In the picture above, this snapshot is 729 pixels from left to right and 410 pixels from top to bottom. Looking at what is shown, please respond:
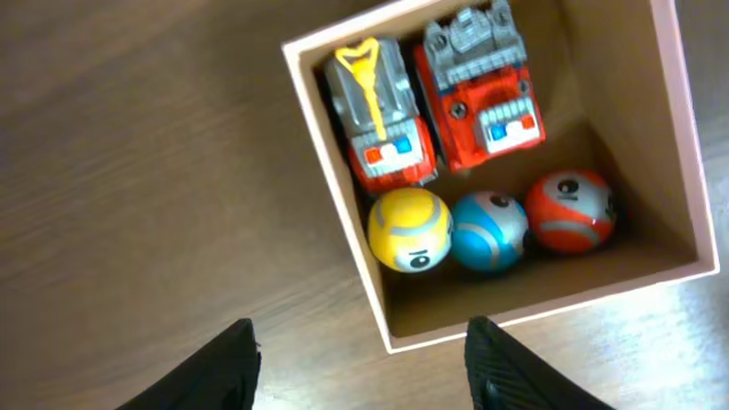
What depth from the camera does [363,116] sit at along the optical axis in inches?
8.90

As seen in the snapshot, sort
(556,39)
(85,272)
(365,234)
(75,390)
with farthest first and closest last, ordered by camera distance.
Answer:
(75,390)
(85,272)
(556,39)
(365,234)

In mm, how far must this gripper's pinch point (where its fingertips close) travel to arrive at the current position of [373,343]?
260

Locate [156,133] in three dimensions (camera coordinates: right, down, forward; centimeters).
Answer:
(-18.4, -6.4, 32.3)

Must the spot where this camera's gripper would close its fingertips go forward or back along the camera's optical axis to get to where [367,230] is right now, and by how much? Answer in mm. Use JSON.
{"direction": "forward", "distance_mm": 154}

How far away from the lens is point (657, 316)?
1.015 ft

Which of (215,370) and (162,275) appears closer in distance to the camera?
(215,370)

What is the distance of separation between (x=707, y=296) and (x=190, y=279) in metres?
0.448

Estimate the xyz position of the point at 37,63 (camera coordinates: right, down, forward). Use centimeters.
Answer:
(-28.8, -12.6, 32.2)

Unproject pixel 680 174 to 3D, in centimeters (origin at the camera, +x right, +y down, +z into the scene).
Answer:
(16.9, -1.7, 19.6)

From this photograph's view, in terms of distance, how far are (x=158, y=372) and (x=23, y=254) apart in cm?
17.5

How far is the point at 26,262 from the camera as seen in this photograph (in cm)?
35.8

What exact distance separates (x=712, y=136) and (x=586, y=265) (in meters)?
0.155

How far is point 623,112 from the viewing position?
8.99 inches

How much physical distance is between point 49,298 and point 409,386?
1.190ft

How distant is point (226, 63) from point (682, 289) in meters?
0.425

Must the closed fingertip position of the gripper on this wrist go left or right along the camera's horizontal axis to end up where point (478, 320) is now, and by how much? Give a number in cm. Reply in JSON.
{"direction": "right", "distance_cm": 2.9}

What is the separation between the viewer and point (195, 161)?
32.5 cm

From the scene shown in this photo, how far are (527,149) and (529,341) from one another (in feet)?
0.549

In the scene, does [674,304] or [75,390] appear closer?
[674,304]

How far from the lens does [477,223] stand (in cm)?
24.5

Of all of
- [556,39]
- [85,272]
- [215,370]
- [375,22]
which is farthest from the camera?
[85,272]

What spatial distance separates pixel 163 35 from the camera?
308 mm

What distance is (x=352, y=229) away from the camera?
211 mm

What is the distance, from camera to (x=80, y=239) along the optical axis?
348 millimetres

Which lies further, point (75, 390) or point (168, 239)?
point (75, 390)

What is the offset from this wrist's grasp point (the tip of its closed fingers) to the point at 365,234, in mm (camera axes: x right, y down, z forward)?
(1, -15, 150)
